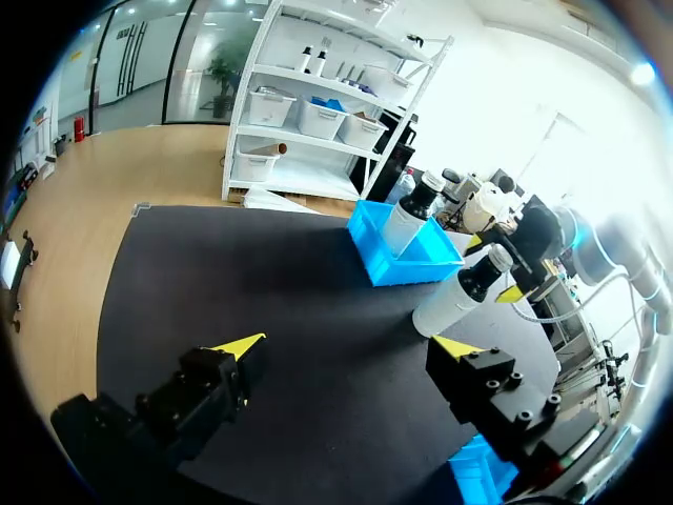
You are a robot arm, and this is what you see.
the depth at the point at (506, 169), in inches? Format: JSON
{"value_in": 93.8}

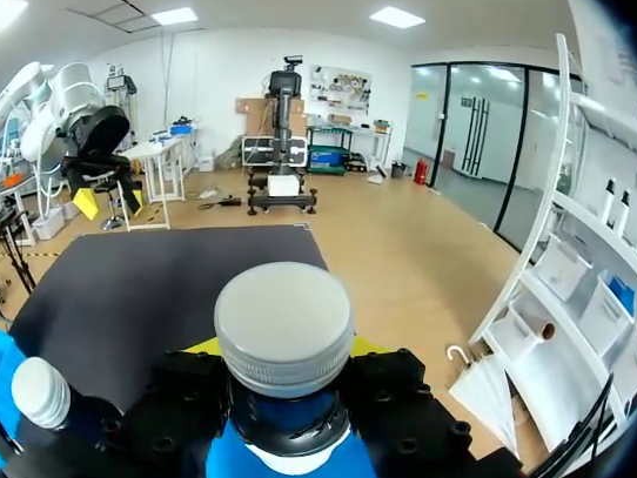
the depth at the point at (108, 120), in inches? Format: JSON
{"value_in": 8.8}

